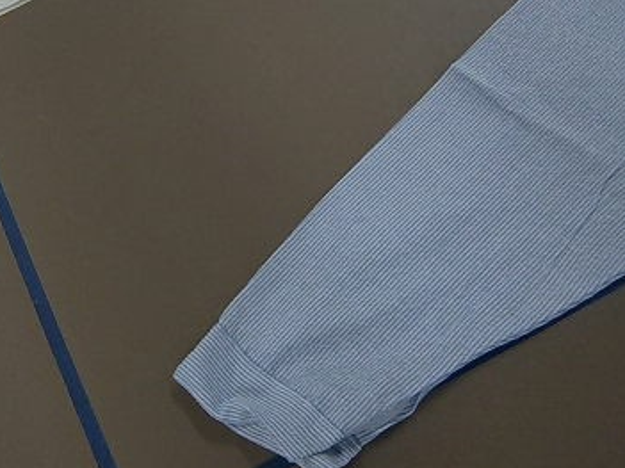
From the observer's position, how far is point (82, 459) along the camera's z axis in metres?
0.506

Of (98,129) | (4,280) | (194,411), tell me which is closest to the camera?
(194,411)

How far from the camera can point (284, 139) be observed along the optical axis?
1.888 ft

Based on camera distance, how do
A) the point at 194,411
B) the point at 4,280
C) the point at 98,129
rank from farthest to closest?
1. the point at 98,129
2. the point at 4,280
3. the point at 194,411

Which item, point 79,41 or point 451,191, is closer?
point 451,191

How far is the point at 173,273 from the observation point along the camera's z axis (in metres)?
0.546

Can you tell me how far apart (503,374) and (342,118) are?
0.198 m

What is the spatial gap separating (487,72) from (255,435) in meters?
0.291

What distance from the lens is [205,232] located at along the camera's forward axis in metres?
0.555

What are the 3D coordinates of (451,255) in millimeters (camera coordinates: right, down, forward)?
(87, 13, 541)

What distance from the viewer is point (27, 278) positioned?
1.798ft

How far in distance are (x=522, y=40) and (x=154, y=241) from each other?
29.3cm

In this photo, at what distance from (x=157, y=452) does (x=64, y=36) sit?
1.048ft

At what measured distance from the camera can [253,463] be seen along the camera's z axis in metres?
0.503

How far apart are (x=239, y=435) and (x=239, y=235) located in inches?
5.05

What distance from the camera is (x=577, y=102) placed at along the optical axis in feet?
1.883

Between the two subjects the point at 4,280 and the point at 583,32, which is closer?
the point at 4,280

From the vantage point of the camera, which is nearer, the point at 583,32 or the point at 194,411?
the point at 194,411

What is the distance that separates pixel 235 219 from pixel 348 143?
94 millimetres

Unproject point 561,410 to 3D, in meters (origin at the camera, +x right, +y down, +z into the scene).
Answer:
(0.143, 0.101, 0.508)

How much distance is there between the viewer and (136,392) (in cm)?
51.9

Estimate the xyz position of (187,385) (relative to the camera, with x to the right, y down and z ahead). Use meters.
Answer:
(-0.077, 0.093, 0.510)

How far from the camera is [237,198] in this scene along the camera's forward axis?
1.843 feet
